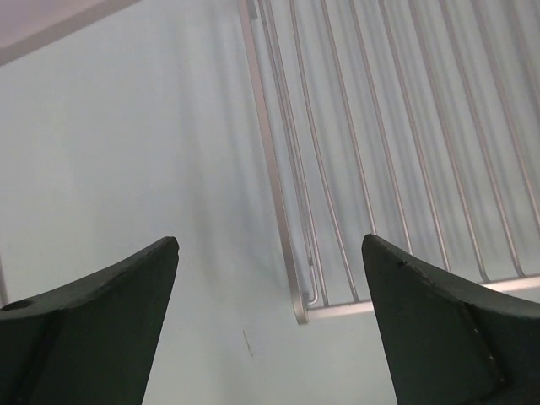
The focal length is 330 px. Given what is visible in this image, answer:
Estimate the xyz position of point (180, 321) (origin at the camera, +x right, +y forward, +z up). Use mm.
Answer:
(-88, 314, -111)

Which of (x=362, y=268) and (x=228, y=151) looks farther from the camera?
(x=228, y=151)

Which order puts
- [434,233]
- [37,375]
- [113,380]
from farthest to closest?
[434,233]
[113,380]
[37,375]

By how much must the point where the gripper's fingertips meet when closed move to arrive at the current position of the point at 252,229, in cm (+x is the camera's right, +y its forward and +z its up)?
(-1.7, 16.2, -0.5)

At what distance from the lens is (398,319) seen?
0.101 m

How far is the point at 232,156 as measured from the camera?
32.3 cm

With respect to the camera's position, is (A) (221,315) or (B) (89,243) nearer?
(A) (221,315)

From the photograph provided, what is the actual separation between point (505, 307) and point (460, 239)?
0.248 meters

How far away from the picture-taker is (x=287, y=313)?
29.9 cm

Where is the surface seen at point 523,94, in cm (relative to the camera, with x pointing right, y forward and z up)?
(22.0, 28.7, 9.7)

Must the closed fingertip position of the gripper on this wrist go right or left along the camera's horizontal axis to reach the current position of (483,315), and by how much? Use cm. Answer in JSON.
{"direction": "right", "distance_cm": 3.9}

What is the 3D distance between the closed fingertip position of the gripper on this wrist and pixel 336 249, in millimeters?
162

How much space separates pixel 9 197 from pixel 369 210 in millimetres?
384

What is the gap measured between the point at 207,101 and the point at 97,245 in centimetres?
18.5

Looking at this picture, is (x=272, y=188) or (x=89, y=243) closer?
(x=272, y=188)

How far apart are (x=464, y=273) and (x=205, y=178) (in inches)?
9.83

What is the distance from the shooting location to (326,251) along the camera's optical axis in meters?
0.299

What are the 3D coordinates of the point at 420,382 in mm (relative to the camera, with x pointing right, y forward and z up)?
(39, 86, -47)

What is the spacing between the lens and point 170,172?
33.2 centimetres

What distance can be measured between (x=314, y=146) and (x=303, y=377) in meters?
0.209

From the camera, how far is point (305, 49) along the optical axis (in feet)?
1.060

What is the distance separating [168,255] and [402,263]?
3.71 inches

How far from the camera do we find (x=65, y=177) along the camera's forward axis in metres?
0.351

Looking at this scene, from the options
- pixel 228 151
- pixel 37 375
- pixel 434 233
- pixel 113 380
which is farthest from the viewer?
pixel 228 151

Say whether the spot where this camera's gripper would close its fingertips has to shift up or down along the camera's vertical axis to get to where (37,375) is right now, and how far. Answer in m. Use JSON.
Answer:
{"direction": "down", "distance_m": 0.018}

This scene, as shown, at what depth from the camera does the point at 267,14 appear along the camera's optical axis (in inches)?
13.12

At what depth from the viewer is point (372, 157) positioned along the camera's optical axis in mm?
302
